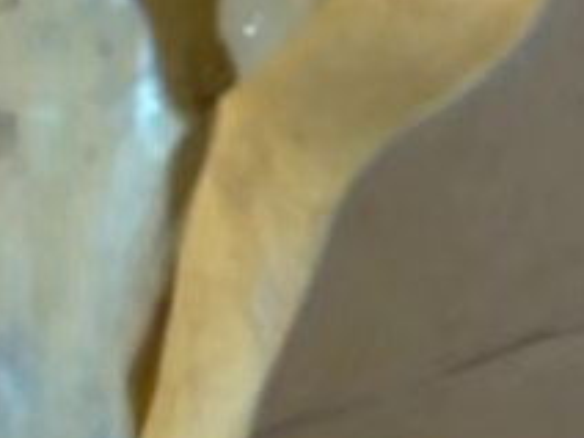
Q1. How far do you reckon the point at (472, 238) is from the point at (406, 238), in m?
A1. Roughly 0.016 m.

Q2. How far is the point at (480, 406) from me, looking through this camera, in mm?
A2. Estimated at 262 mm.

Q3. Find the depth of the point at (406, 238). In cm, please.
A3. 23.5 cm from the camera.

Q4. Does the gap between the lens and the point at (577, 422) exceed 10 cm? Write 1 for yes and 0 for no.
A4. 1

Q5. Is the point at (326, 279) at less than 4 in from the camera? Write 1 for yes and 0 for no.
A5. 0

